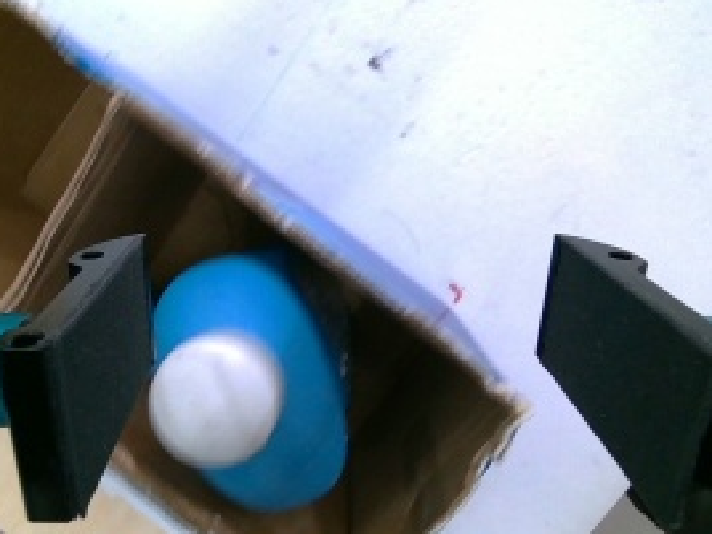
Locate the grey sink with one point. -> I can't find the grey sink in this picture.
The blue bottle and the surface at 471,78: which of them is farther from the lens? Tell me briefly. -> It would be the surface at 471,78.
